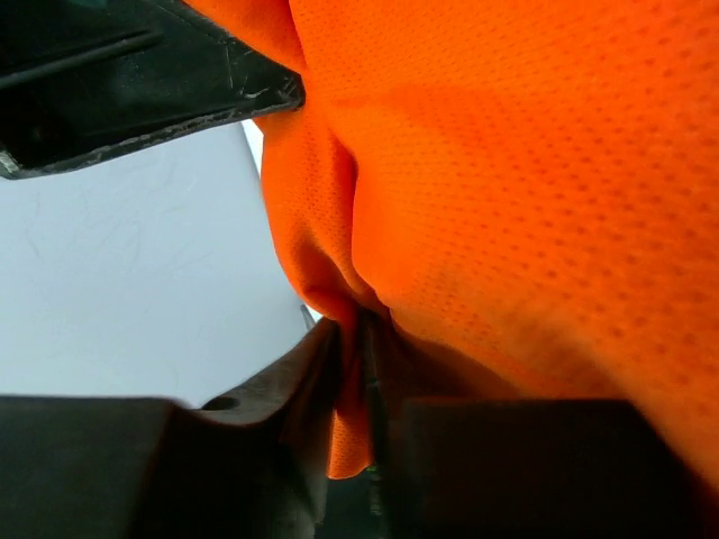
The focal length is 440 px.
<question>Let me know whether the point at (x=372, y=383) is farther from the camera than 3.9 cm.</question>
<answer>Yes.</answer>
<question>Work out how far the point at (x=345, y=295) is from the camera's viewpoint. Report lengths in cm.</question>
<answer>Maybe 13.2 cm.</answer>
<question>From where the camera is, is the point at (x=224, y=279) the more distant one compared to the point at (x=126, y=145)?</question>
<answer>Yes.</answer>
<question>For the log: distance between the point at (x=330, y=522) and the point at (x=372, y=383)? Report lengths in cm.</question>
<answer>Close to 26.5 cm.</answer>
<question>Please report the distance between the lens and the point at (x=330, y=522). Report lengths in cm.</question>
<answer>30.2 cm, roughly.</answer>
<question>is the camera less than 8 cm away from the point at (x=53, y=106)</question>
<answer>No.</answer>
